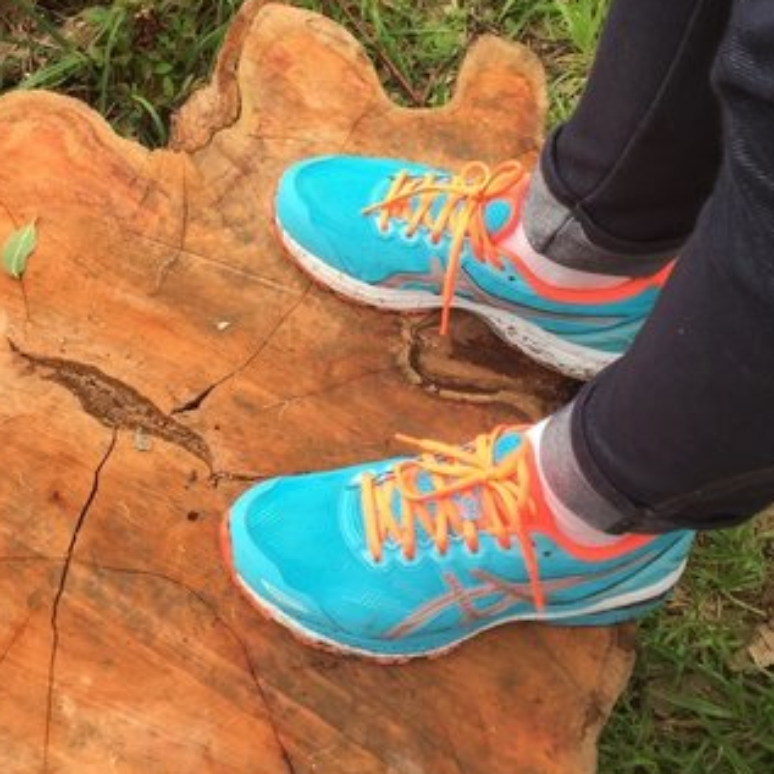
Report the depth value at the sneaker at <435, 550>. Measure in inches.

Approximately 44.3 in.

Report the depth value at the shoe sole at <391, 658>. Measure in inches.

Approximately 44.6 in.

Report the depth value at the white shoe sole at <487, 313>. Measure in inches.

Approximately 49.5 in.

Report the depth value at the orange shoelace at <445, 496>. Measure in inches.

Approximately 44.6 in.

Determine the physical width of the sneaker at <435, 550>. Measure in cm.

Just about 11.6 cm.

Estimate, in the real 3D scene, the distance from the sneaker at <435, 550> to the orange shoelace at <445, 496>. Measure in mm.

I'd say 30 mm.

